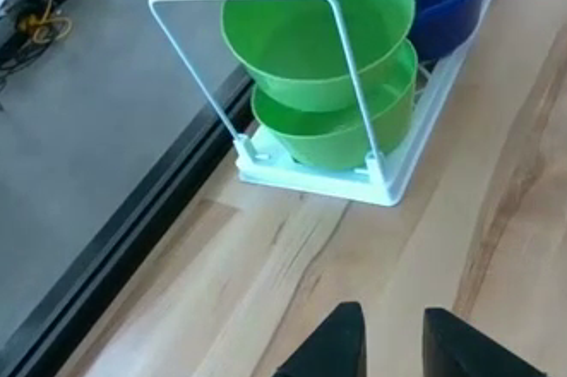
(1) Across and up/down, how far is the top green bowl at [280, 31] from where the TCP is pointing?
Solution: Left: 5.4cm; up: 5.5cm.
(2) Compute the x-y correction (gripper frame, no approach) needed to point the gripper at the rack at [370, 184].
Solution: Right: 0.5cm; down: 4.2cm.
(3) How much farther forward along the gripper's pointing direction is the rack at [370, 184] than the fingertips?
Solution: Around 27.0cm.
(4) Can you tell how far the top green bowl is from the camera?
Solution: Around 34.8cm.
